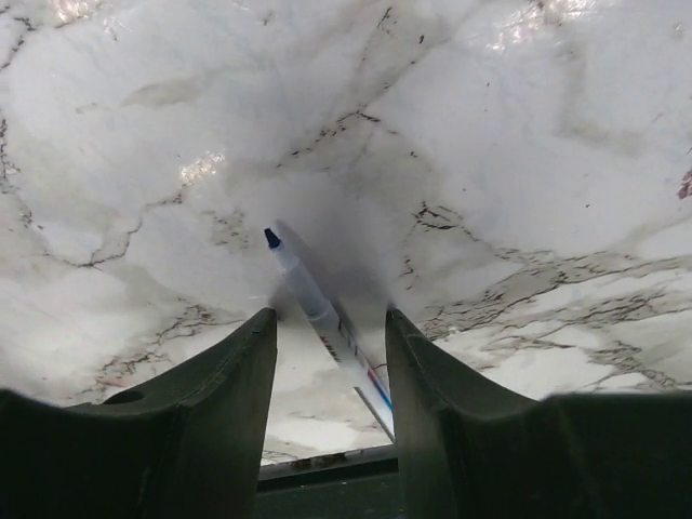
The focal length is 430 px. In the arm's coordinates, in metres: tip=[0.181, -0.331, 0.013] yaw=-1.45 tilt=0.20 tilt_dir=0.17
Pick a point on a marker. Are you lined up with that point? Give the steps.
Marker: pixel (337, 340)
Where the gripper would land: (330, 317)
Gap right in the picture: about 0.002 m
Gap up in the picture: about -0.011 m
Picture right, in the arm's axes = (cos(yaw), sin(yaw)) = (cos(-1.45), sin(-1.45)) = (0.121, -0.993)
Picture up, in the arm's axes = (-sin(yaw), cos(yaw)) = (0.993, 0.121)
Move = gap right * picture right + gap up * picture up = 0.002 * (0.121, -0.993) + (-0.011) * (0.993, 0.121) = (-0.011, -0.003) m
Target = tip + move = (0.181, -0.331) + (-0.011, -0.003) = (0.170, -0.334) m
Distance to move = sqrt((-0.011)^2 + (-0.003)^2) = 0.011 m
Lined up (within 0.02 m)? 0.011 < 0.02, so yes
